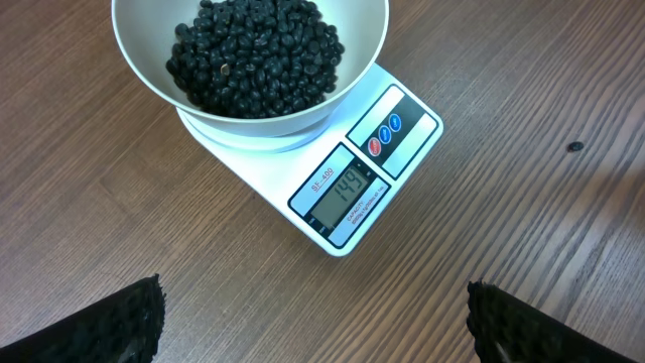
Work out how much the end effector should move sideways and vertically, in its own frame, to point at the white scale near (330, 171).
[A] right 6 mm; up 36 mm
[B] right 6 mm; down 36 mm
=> B
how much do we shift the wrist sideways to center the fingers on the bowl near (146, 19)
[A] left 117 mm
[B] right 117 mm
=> A
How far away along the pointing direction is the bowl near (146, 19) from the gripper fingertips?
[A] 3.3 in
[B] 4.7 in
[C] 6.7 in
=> C
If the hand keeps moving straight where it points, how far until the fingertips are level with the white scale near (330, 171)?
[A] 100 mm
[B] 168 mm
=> B
